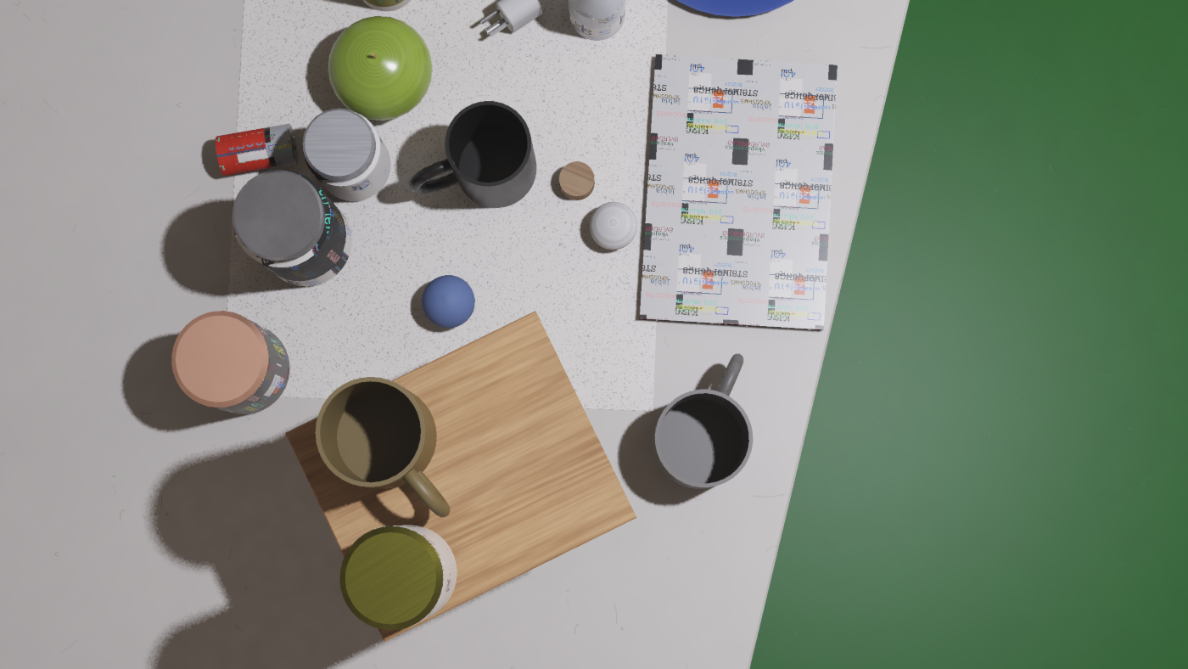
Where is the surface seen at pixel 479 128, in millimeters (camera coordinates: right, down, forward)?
(-92, -167, 1615)

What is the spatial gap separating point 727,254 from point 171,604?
1.741 ft

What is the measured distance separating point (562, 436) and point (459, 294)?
0.770 ft

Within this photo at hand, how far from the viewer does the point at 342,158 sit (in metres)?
1.54

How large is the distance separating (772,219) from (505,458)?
1.166 feet

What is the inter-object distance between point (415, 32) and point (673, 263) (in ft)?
0.91

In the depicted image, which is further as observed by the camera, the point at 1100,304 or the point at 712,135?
the point at 1100,304

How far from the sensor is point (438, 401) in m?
1.40

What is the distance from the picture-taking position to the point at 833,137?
5.340ft

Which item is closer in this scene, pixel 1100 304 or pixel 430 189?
pixel 430 189

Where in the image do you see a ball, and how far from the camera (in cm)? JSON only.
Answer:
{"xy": [448, 301], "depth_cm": 158.5}

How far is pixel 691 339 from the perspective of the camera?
1.62 metres

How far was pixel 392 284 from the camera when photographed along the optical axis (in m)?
1.63

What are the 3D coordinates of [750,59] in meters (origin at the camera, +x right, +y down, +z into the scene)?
(0.128, -0.225, 1.633)

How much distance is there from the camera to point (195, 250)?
1.63 m

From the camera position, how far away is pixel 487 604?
1606mm

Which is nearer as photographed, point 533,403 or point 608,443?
point 533,403

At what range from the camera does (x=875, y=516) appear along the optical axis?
2.39m
